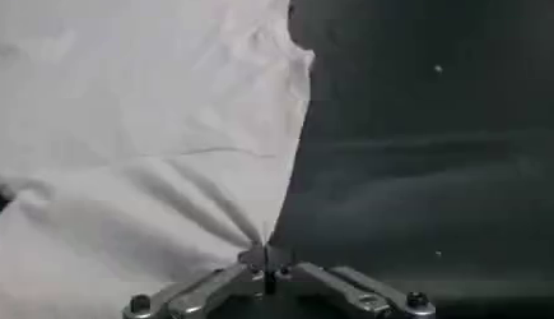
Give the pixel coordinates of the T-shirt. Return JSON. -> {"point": [91, 81]}
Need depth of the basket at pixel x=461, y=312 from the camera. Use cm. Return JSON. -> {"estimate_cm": null}
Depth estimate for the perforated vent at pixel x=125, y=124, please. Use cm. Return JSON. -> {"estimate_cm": null}
